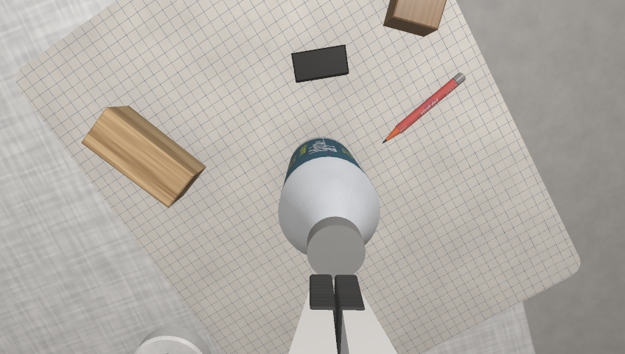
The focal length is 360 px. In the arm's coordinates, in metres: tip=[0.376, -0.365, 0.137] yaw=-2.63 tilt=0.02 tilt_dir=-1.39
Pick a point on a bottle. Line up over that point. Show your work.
Bottle: at (328, 200)
Spot straight below the gripper: (326, 249)
Gap right in the picture: about 0.002 m
Gap up in the picture: about 0.017 m
Picture right, in the arm's axes = (cos(yaw), sin(yaw)) = (cos(-2.63), sin(-2.63)) = (-0.872, -0.490)
Picture up, in the arm's axes = (-sin(yaw), cos(yaw)) = (0.490, -0.872)
Move = gap right * picture right + gap up * picture up = 0.002 * (-0.872, -0.490) + 0.017 * (0.490, -0.872) = (0.007, -0.016) m
Target = tip + move = (0.376, -0.365) + (0.007, -0.016) = (0.383, -0.381) m
Length of the move = sqrt(0.007^2 + (-0.016)^2) = 0.017 m
Lined up to begin with (within 0.02 m)? 0.017 < 0.02, so yes
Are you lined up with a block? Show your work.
Block: at (320, 63)
Spot straight below the gripper: (326, 249)
Gap right in the picture: about 0.001 m
Gap up in the picture: about 0.105 m
Picture right, in the arm's axes = (cos(yaw), sin(yaw)) = (cos(-2.63), sin(-2.63)) = (-0.872, -0.490)
Picture up, in the arm's axes = (-sin(yaw), cos(yaw)) = (0.490, -0.872)
Move = gap right * picture right + gap up * picture up = 0.001 * (-0.872, -0.490) + 0.105 * (0.490, -0.872) = (0.051, -0.092) m
Target = tip + move = (0.376, -0.365) + (0.051, -0.092) = (0.427, -0.457) m
Length of the move = sqrt(0.051^2 + (-0.092)^2) = 0.105 m
Lined up (within 0.02 m)? 0.105 >= 0.02, so no
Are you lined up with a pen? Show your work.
Pen: at (427, 105)
Spot straight below the gripper: (326, 249)
Gap right in the picture: about 0.110 m
Gap up in the picture: about 0.068 m
Picture right, in the arm's axes = (cos(yaw), sin(yaw)) = (cos(-2.63), sin(-2.63)) = (-0.872, -0.490)
Picture up, in the arm's axes = (-sin(yaw), cos(yaw)) = (0.490, -0.872)
Move = gap right * picture right + gap up * picture up = 0.110 * (-0.872, -0.490) + 0.068 * (0.490, -0.872) = (-0.063, -0.113) m
Target = tip + move = (0.376, -0.365) + (-0.063, -0.113) = (0.313, -0.478) m
Length of the move = sqrt((-0.063)^2 + (-0.113)^2) = 0.129 m
Lined up (within 0.02 m)? 0.129 >= 0.02, so no
